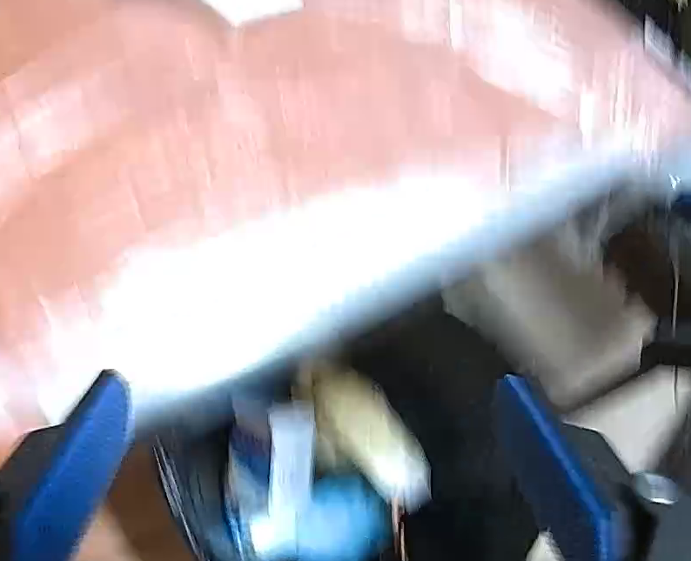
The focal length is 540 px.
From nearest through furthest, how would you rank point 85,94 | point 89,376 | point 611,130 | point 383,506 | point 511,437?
point 511,437 < point 89,376 < point 85,94 < point 611,130 < point 383,506

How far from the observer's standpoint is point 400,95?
252 millimetres

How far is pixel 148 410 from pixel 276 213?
3.50 inches

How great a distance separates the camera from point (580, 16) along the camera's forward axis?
0.378m

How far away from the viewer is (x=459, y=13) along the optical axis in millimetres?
314

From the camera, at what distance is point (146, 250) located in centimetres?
17.5

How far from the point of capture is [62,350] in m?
0.149

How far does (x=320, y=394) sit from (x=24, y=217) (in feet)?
0.834

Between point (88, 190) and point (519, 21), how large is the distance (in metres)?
0.310

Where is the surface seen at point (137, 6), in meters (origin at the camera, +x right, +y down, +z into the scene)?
(-0.110, -0.145, 0.242)

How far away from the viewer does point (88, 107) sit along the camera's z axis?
200 millimetres

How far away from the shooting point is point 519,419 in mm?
94

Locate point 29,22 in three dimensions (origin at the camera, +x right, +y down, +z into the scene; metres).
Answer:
(-0.164, -0.133, 0.219)

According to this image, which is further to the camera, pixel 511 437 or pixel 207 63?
pixel 207 63

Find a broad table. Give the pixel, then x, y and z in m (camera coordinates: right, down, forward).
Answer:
[143, 130], at (-0.083, -0.061, 0.201)

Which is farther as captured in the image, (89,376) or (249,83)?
(249,83)

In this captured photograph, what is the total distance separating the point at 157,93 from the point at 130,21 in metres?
0.062

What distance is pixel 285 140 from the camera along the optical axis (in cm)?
21.7
